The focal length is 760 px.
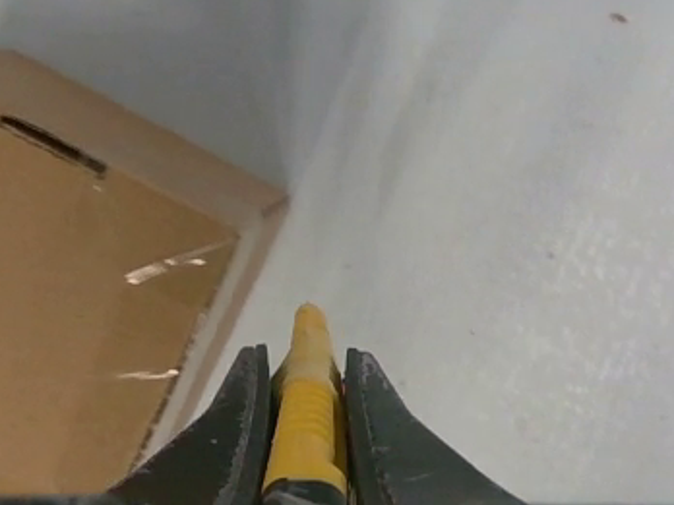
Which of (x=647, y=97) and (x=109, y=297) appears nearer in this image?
(x=109, y=297)

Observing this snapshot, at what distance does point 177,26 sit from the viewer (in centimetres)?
23.0

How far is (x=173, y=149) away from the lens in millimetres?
219

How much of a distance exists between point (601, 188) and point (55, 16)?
17.4 centimetres

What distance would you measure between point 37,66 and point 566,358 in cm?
18.7

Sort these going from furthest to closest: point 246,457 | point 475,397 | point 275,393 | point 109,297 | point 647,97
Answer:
point 475,397 → point 647,97 → point 109,297 → point 275,393 → point 246,457

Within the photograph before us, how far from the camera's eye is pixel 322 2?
0.22 meters

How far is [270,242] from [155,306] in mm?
58

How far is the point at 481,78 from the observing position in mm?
222

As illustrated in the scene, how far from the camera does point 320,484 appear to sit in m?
0.09

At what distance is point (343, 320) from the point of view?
0.797ft

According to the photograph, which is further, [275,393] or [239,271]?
[239,271]

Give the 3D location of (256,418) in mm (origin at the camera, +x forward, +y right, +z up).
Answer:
(103, -11, -23)

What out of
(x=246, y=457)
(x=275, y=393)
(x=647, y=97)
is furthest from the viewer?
(x=647, y=97)

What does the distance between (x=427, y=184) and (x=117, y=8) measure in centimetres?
10.9

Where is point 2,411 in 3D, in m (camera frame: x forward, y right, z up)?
(0.196, -0.089, -0.042)

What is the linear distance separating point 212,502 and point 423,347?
170 millimetres

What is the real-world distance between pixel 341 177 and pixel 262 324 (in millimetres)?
55

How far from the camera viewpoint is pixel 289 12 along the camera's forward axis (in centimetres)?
22.5

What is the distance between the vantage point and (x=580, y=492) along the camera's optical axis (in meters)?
0.24

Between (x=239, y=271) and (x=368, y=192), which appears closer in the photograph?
(x=239, y=271)

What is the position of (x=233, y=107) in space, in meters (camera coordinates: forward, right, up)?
(0.233, -0.032, 0.044)

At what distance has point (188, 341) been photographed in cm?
18.5
